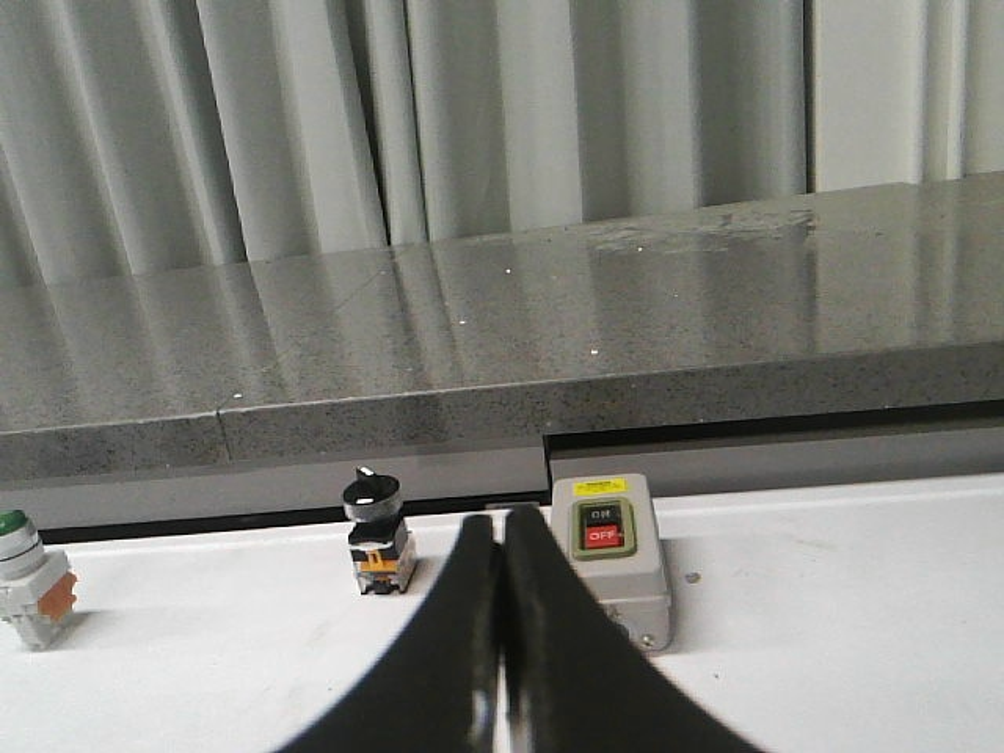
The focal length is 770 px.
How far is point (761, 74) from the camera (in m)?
1.020
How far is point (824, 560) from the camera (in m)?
0.440
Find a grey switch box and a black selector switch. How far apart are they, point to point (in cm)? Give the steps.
Grey switch box: at (611, 576), depth ~ 37.6 cm
Black selector switch: at (374, 532), depth ~ 45.4 cm
Gap across the image ~ 12.8 cm
Depth gap = 45.4 - 37.6 = 7.8 cm
Straight-line distance = sqrt(gap across the image**2 + depth gap**2) = sqrt(12.8**2 + 7.8**2) = 15.0 cm
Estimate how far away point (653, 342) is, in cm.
55.1
